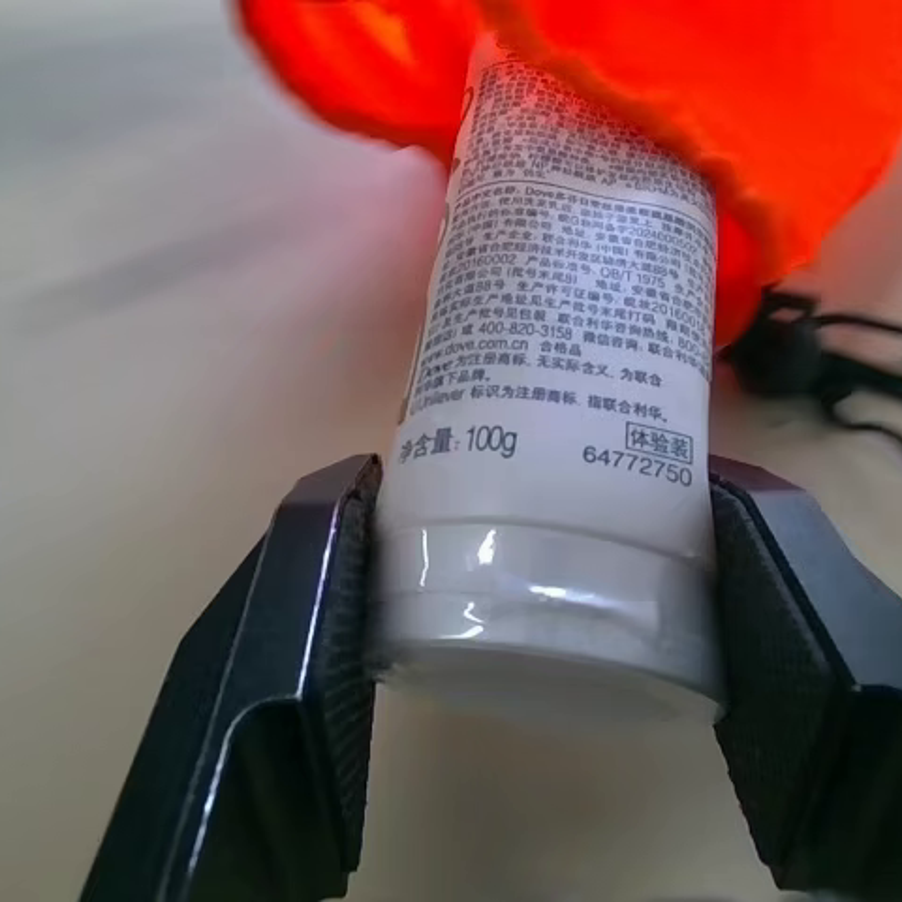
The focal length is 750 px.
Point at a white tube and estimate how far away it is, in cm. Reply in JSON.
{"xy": [545, 506], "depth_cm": 7.3}
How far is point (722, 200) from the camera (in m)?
0.107
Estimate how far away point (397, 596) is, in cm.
7.3
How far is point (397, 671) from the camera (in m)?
0.076
